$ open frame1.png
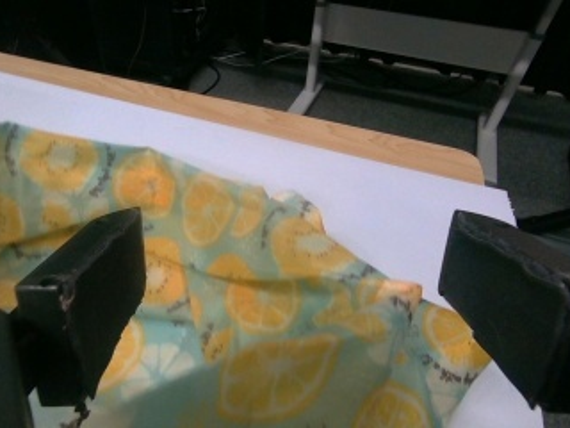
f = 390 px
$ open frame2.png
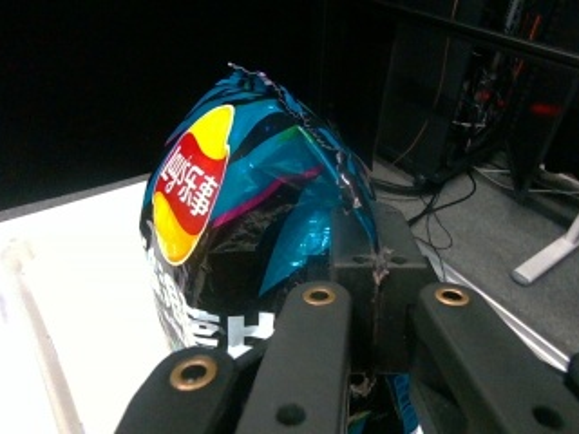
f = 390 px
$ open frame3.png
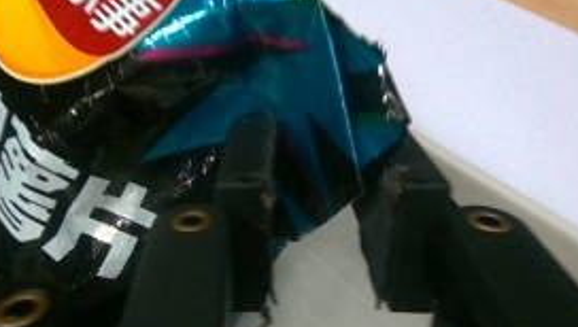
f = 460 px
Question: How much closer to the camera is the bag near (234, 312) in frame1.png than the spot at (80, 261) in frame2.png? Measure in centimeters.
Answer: 30.2 cm

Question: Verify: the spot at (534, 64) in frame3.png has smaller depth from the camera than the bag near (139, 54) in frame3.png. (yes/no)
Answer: No

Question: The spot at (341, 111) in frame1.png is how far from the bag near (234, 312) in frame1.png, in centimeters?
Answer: 155.8 cm

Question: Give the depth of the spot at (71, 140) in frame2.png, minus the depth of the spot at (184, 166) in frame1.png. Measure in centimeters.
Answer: 99.7 cm

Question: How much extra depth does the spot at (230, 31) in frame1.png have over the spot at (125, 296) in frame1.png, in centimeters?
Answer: 191.9 cm

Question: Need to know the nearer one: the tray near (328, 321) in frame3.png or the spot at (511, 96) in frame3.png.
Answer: The tray near (328, 321) in frame3.png

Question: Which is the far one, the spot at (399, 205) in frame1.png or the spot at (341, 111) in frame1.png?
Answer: The spot at (341, 111) in frame1.png

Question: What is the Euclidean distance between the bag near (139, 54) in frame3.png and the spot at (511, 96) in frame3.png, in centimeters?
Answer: 21.1 cm

